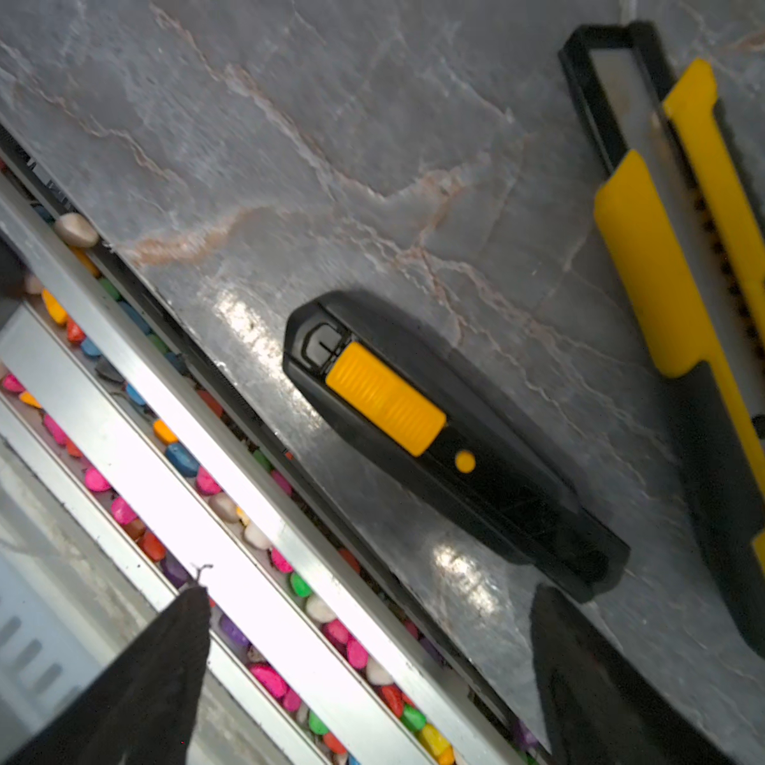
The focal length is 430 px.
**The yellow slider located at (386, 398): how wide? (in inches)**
0.5 in

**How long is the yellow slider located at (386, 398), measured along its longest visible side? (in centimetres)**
3.1 cm

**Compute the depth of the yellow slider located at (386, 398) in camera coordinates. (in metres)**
0.111 m

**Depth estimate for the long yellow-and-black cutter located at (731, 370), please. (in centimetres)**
10.2 cm

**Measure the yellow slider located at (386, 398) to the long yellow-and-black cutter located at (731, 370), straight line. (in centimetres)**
8.2 cm

